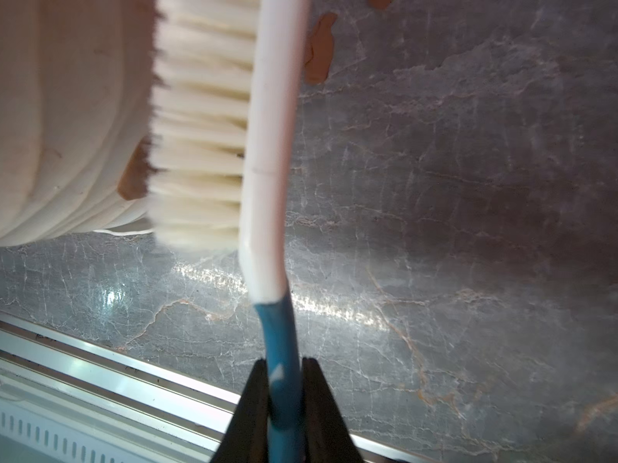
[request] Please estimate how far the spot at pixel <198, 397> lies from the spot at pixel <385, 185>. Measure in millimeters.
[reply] Estimated: 230 millimeters.
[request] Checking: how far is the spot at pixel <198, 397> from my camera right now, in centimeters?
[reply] Roughly 22.4 centimeters.
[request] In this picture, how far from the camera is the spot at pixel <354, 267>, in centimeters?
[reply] Estimated at 20.1 centimeters.
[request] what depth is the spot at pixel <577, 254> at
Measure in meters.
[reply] 0.189 meters or so.
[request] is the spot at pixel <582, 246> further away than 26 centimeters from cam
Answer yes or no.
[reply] no
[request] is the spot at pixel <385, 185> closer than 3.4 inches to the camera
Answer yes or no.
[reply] no
